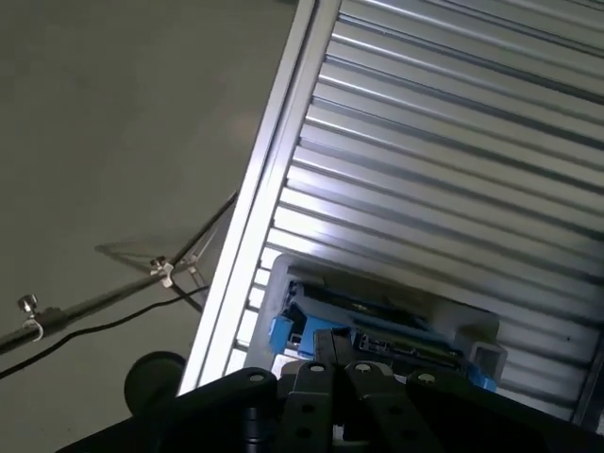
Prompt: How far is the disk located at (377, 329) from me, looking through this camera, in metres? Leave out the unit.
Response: 0.212

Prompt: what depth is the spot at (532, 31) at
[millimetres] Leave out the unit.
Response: 343

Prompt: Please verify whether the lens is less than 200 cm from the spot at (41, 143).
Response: Yes.

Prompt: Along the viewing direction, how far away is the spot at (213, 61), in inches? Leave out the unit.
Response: 47.0

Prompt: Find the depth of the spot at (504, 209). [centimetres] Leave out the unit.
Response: 34.8

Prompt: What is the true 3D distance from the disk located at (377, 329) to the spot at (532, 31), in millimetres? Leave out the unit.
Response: 324

